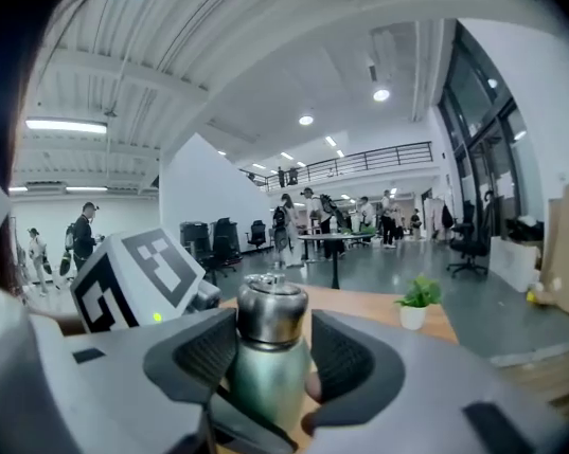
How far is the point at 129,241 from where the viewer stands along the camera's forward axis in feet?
0.304

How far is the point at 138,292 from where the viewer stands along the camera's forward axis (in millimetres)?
77

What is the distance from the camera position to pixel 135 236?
101 mm

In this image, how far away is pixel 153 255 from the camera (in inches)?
4.12

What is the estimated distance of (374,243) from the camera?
4.682 m

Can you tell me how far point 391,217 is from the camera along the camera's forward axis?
428.0cm
